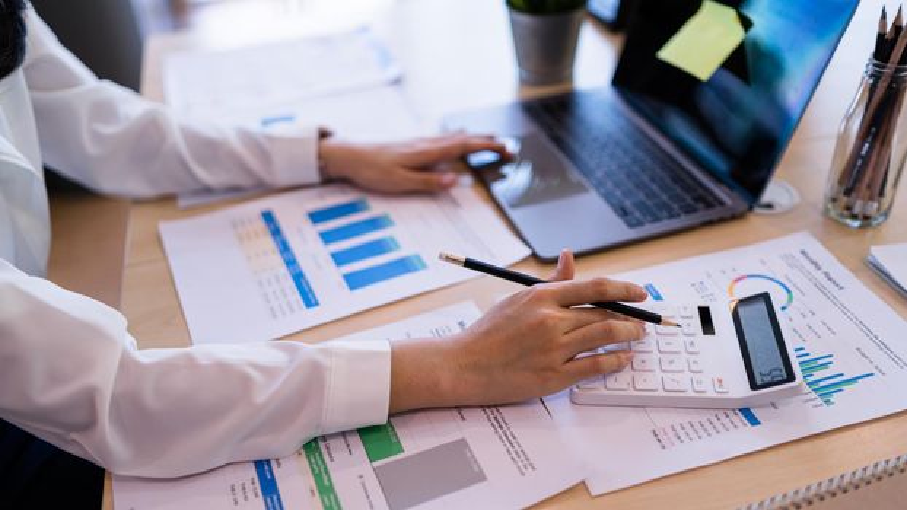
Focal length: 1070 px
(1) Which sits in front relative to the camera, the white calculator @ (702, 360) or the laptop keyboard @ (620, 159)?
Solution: white calculator
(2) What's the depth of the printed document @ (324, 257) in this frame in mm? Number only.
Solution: 850
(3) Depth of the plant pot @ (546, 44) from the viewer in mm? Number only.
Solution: 1029
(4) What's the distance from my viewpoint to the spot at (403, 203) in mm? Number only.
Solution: 908
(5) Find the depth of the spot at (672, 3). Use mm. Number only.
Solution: 935
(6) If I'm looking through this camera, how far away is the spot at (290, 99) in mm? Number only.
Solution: 1061
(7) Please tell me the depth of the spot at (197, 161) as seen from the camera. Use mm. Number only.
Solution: 927
